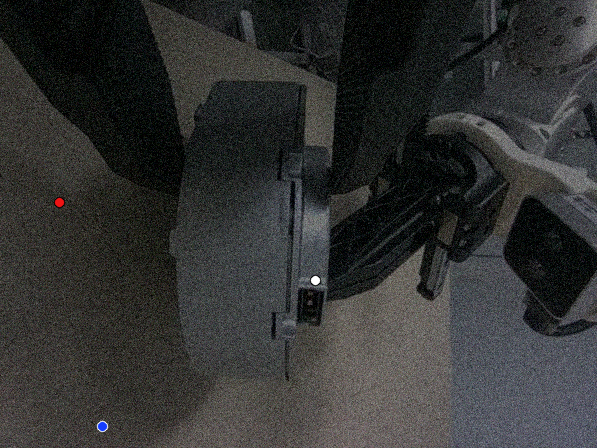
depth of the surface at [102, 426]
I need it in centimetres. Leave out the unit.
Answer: 10.4
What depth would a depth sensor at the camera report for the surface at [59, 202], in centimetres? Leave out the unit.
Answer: 9.4
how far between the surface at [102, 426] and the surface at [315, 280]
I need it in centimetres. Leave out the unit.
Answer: 7.6
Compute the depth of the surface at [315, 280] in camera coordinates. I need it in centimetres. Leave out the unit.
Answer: 8.9
